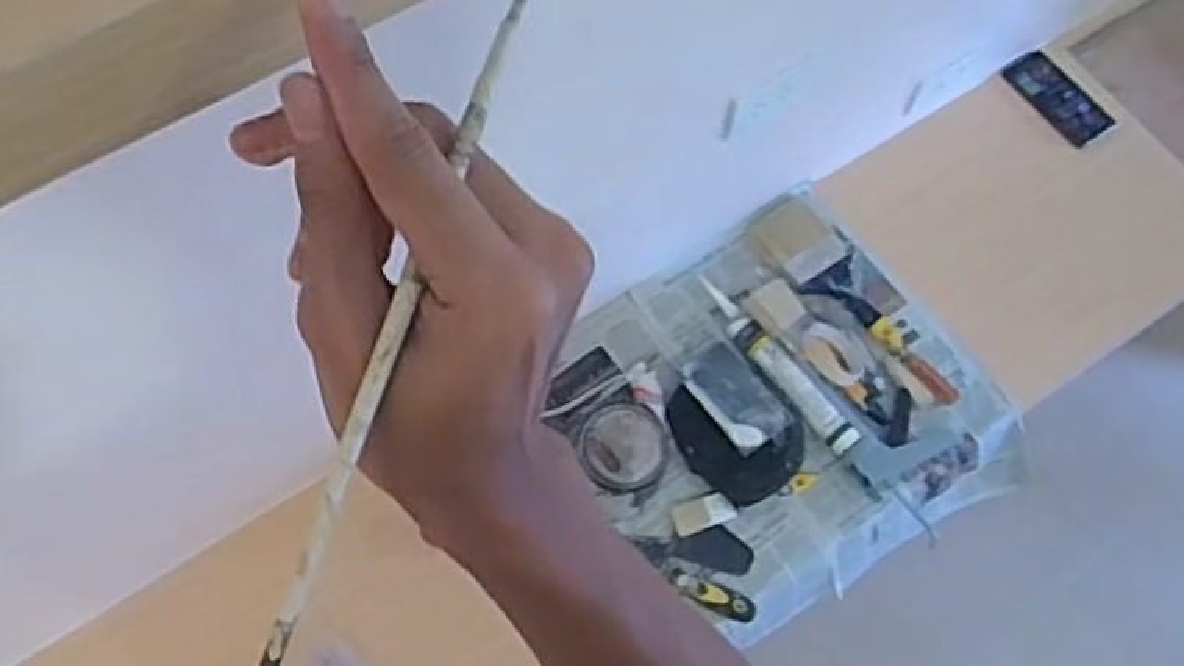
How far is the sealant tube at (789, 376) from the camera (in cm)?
135.5
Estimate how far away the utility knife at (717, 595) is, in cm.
126.9
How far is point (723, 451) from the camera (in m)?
1.303
